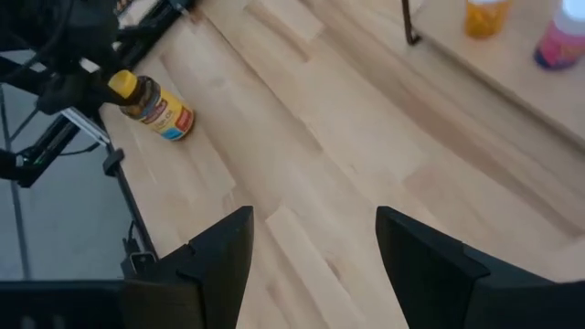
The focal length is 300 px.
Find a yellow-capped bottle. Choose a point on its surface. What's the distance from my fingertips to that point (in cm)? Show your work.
Where the fingertips would meet: pixel (318, 217), depth ≈ 10.9 cm
Yellow-capped bottle: pixel (159, 110), depth ≈ 48.1 cm
Ahead = object depth - fingertip depth = 48.1 - 10.9 = 37.2 cm
Right of the fingertips ≈ -22.4 cm
Down from the fingertips ≈ -11.1 cm
Distance = √(ahead² + right² + down²) = √(37.2² + (-22.4)² + (-11.1)²) = 44.8 cm
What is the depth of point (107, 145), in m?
0.645
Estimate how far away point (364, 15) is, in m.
0.449
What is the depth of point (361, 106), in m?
0.415
